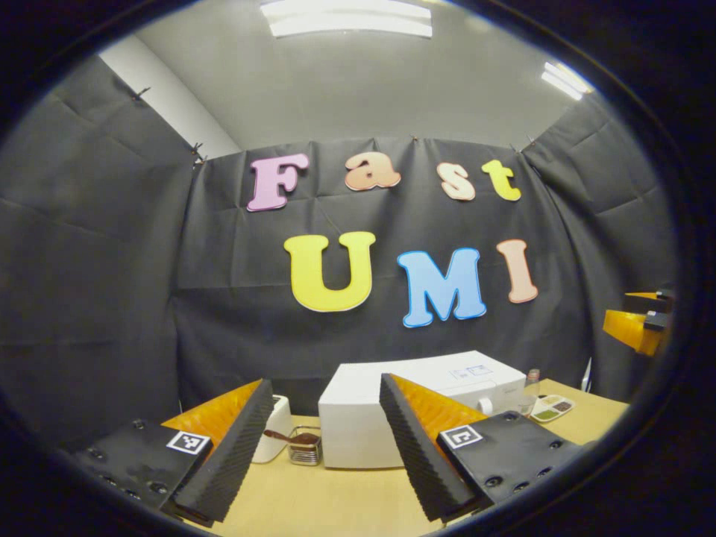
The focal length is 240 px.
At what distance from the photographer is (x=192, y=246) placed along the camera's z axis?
0.87 metres

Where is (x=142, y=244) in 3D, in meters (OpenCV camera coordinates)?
(-0.821, -0.115, 0.636)

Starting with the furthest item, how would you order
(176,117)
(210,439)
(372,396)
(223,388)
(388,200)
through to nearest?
(176,117) → (388,200) → (223,388) → (372,396) → (210,439)

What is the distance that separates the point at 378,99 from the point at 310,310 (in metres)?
2.80

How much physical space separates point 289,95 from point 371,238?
8.257 ft

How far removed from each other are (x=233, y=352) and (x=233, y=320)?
14.9 cm

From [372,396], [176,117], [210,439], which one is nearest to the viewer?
[210,439]

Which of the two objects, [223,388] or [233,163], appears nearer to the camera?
[223,388]

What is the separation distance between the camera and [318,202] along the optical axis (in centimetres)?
102.3

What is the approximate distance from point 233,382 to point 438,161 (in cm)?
150.9

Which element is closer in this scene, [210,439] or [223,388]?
[210,439]

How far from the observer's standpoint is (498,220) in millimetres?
971

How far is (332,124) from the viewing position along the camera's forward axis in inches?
100.01

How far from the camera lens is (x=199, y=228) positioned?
35.90 inches

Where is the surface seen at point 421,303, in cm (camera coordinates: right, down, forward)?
(24.4, 15.1, 88.2)

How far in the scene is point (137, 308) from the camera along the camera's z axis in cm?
57.1

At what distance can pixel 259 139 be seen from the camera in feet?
8.78

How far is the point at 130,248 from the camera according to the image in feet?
1.87

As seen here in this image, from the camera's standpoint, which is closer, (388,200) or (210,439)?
(210,439)

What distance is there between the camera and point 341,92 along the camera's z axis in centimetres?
203.8

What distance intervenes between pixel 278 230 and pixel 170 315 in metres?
0.63

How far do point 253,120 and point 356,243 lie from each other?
2.78 meters

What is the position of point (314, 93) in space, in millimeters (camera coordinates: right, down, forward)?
(-391, -2307, 2011)
